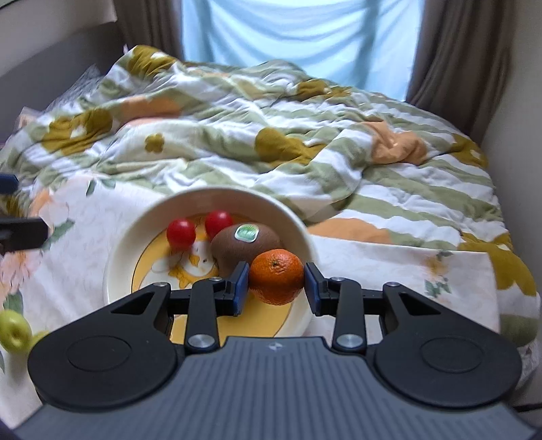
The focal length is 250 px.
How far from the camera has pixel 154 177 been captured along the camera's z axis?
1.941ft

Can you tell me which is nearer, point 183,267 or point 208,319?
point 208,319

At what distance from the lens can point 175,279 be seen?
21.9cm

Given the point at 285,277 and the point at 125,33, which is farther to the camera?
the point at 125,33

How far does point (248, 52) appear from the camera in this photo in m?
1.206

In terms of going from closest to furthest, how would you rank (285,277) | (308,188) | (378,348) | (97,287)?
(378,348) → (285,277) → (97,287) → (308,188)

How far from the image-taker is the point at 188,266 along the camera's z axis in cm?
22.9

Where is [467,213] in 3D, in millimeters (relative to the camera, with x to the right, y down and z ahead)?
(501, 14, 514)

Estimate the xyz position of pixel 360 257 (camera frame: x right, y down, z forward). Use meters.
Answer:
(0.094, 0.053, 0.260)

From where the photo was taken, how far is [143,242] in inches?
9.15

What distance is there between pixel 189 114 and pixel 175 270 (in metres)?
0.671

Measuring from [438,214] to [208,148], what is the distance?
60.2 cm

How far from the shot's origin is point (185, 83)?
2.379 ft

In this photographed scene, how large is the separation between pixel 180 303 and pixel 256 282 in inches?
1.85

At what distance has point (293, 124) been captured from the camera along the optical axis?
2.449 feet

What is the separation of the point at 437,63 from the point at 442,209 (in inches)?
29.58

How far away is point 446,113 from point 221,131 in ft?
3.418

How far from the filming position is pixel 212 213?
9.61 inches

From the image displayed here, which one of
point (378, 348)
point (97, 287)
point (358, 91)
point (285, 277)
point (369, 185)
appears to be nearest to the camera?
point (378, 348)

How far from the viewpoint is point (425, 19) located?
0.703 m

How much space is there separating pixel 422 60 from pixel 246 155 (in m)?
0.944

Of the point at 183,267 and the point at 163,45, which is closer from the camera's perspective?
the point at 183,267

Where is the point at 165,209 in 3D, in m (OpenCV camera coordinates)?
(-0.113, 0.001, 0.249)
